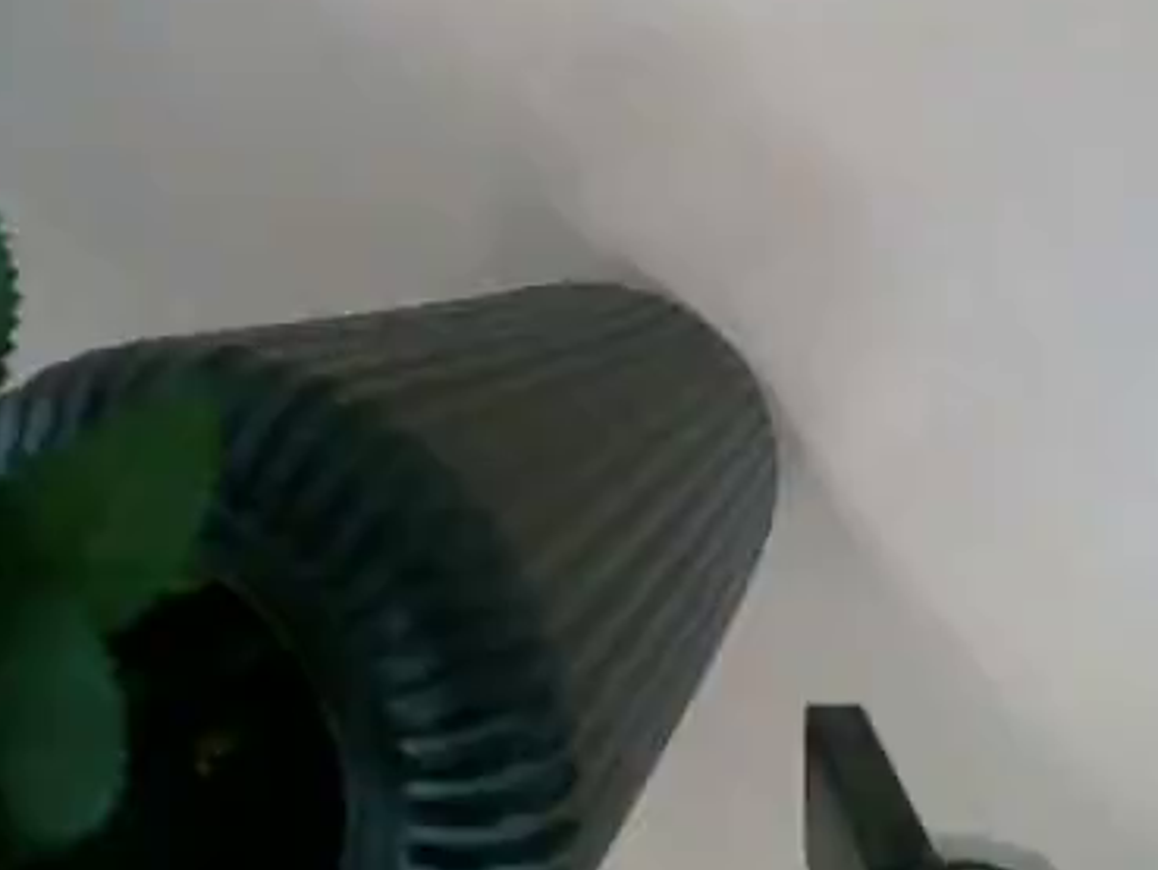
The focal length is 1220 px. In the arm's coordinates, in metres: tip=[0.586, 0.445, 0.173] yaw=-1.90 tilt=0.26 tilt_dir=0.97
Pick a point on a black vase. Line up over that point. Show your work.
Black vase: at (491, 519)
Spot straight below the gripper: (508, 729)
Gap right in the picture ≈ -0.002 m
Gap up in the picture ≈ 0.028 m
Picture right, in the arm's axes = (cos(yaw), sin(yaw)) = (cos(-1.90), sin(-1.90)) = (-0.323, -0.946)
Picture up, in the arm's axes = (-sin(yaw), cos(yaw)) = (0.946, -0.323)
Move = gap right × picture right + gap up × picture up = -0.002 × (-0.323, -0.946) + 0.028 × (0.946, -0.323) = (0.027, -0.007) m
Target = tip + move = (0.586, 0.445) + (0.027, -0.007) = (0.613, 0.438) m
Length of the move = √(0.027² + (-0.007)²) = 0.028 m
Already lined up (within 0.02 m)? 0.028 ≥ 0.02, so no
